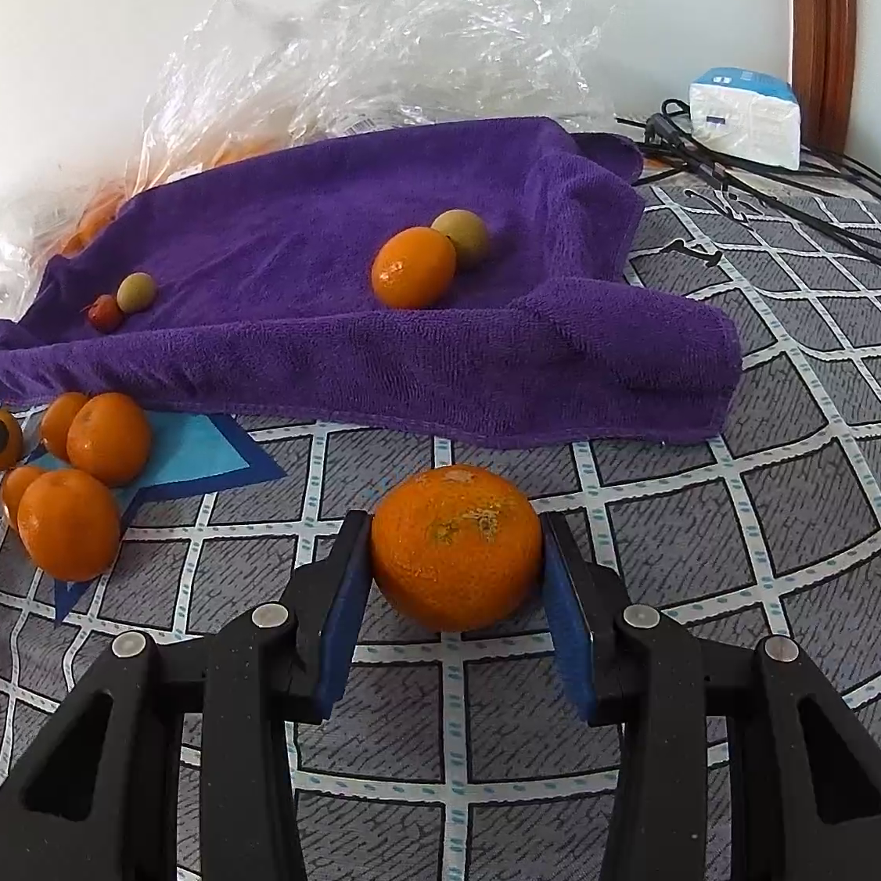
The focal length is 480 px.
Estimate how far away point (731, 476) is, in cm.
12.3
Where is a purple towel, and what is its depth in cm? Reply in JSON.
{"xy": [539, 347], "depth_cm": 13.1}
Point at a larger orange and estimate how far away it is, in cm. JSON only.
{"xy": [456, 534], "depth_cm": 9.9}
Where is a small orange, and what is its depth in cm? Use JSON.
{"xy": [413, 270], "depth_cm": 17.6}
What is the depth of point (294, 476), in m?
0.153
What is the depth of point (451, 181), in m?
0.275
